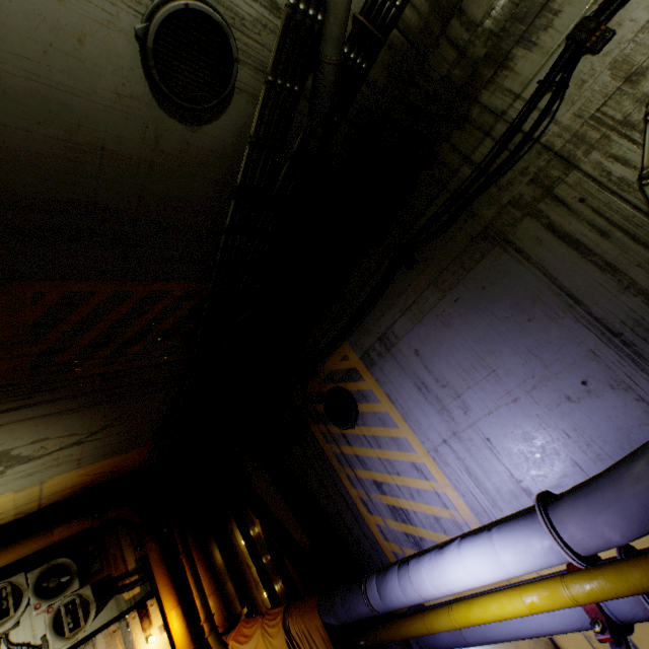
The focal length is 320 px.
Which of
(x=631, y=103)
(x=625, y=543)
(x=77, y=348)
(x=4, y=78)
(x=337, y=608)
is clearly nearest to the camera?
(x=4, y=78)

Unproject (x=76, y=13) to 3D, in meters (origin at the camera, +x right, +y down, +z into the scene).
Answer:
(-1.77, -2.21, 2.31)

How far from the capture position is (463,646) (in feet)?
14.0

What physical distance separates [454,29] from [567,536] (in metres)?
5.72

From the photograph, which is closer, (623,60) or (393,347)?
(623,60)

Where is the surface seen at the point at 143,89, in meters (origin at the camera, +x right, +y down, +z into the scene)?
(-1.59, -2.06, 2.84)

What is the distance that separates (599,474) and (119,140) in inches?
211

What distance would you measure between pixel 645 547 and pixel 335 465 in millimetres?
4457

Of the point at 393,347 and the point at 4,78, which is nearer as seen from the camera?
the point at 4,78

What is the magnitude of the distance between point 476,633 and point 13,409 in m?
7.17

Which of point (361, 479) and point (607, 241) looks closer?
point (607, 241)

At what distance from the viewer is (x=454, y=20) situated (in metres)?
3.96

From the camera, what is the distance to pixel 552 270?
3.83m

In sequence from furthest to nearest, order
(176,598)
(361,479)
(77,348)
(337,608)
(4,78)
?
(176,598) > (361,479) > (337,608) > (77,348) > (4,78)

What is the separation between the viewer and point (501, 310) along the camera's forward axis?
423 cm

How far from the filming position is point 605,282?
3520 mm

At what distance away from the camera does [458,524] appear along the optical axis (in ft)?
16.0

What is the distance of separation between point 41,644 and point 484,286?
36.9ft

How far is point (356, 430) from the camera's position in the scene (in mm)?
6062

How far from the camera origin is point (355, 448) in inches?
241

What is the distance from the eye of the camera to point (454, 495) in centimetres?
489

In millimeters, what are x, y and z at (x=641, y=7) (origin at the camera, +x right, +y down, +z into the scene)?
(3090, -3090, 3164)

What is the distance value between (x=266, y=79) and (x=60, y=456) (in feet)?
25.8
